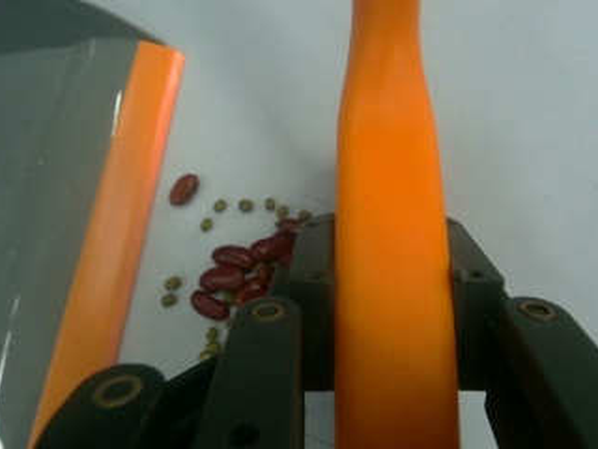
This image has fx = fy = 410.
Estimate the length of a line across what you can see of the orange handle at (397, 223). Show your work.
True size ≈ 2.2 cm
Opposite edges: (337, 225), (443, 222)
Size in pixels = √((443 - 337)² + (225 - 222)²) = 106 px
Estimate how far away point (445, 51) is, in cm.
17.3
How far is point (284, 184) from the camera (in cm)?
15.3
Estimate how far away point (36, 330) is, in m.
0.135
